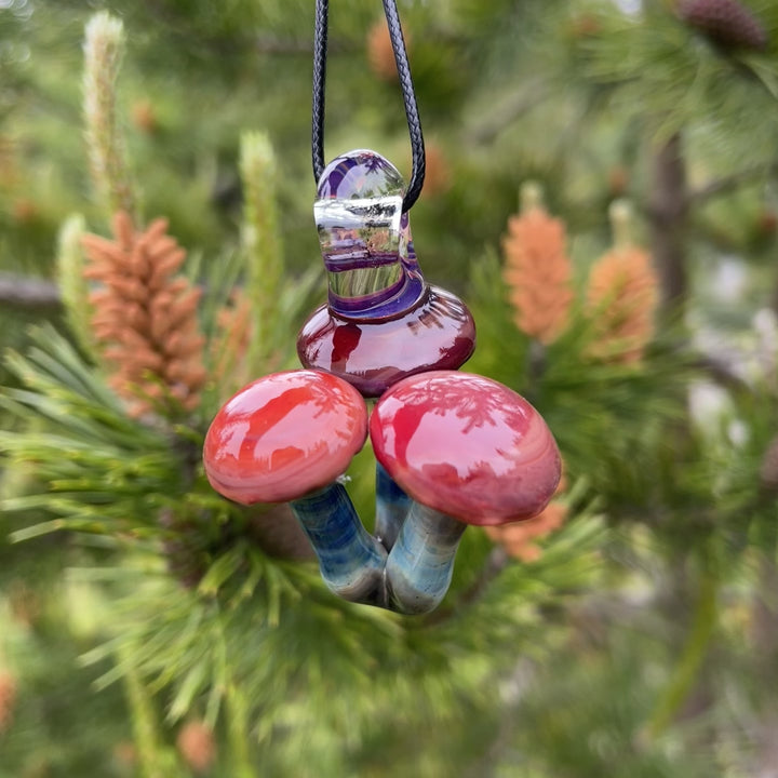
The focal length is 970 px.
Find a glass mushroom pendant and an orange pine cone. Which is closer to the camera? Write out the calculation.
Glass mushroom pendant: at (411, 417), depth ≈ 10.1 cm
Orange pine cone: at (146, 316), depth ≈ 12.9 cm
Compare the depths: 10.1 < 12.9
Closer to the camera: glass mushroom pendant
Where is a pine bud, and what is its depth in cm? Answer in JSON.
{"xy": [105, 112], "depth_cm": 13.1}
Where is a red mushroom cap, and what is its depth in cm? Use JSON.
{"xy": [467, 446], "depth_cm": 9.9}
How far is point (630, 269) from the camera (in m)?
0.166
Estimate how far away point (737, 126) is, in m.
0.180
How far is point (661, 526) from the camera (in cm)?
19.1
